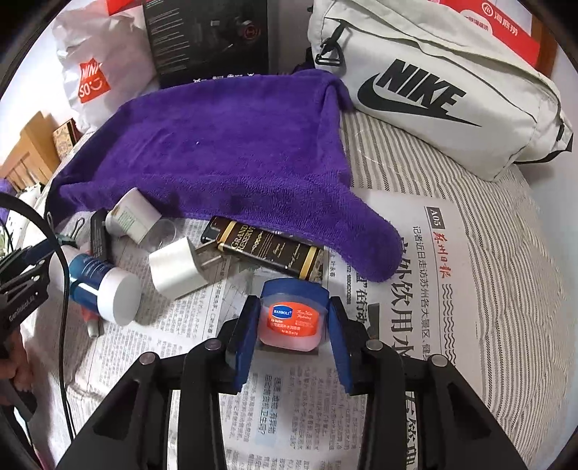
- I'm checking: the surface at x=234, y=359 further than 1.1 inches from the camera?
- yes
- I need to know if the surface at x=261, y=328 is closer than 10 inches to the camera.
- yes
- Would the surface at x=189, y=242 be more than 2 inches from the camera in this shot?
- yes
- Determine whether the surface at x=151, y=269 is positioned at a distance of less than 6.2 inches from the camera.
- yes
